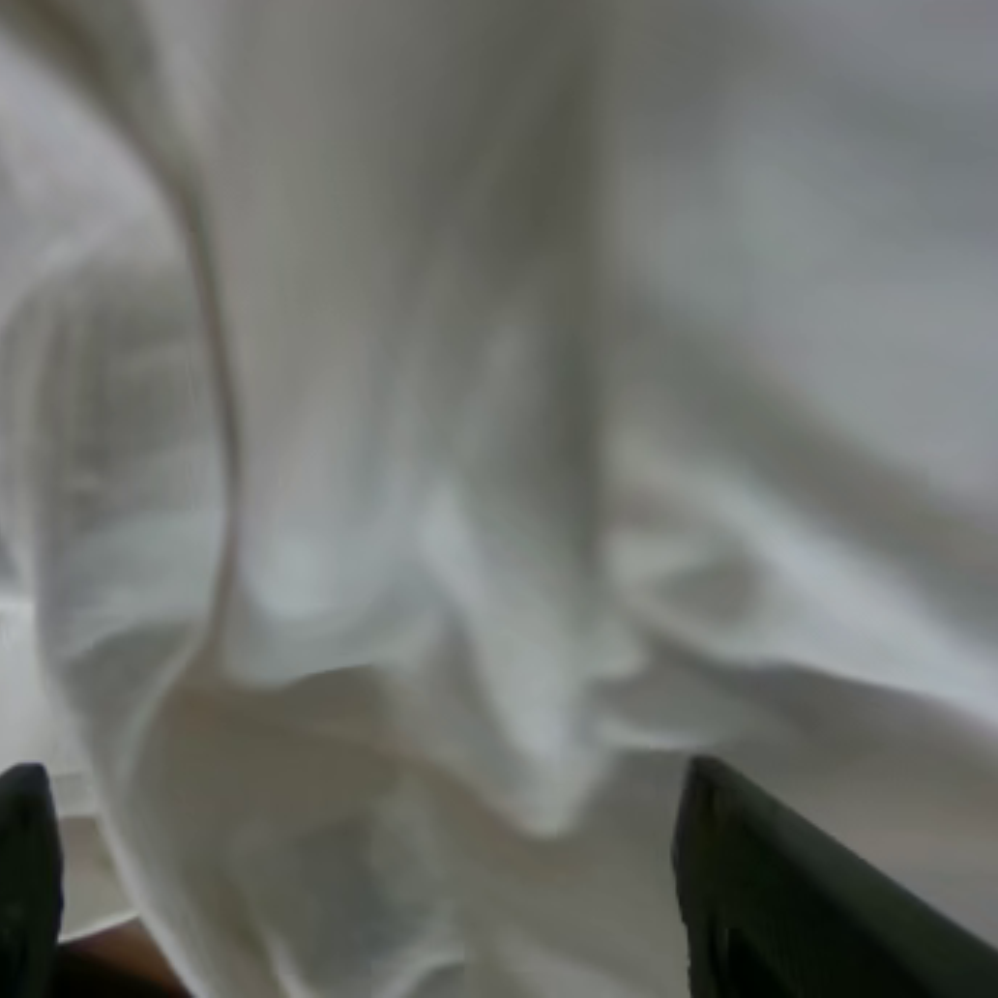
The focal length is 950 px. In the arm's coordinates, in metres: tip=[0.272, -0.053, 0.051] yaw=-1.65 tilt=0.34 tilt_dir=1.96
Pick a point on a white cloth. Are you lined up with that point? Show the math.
White cloth: pixel (387, 248)
Where the gripper would land: (447, 603)
Offset right in the picture: about -0.011 m
Offset up in the picture: about 0.044 m
Picture right, in the arm's axes = (cos(yaw), sin(yaw)) = (cos(-1.65), sin(-1.65)) = (-0.079, -0.997)
Picture up, in the arm's axes = (-sin(yaw), cos(yaw)) = (0.997, -0.079)
Move = offset right * picture right + offset up * picture up = -0.011 * (-0.079, -0.997) + 0.044 * (0.997, -0.079) = (0.045, 0.007) m
Goal = tip + move = (0.272, -0.053) + (0.045, 0.007) = (0.317, -0.046) m
Length of the move = sqrt(0.045^2 + 0.007^2) = 0.046 m
Lined up (within 0.02 m)? 0.046 >= 0.02, so no
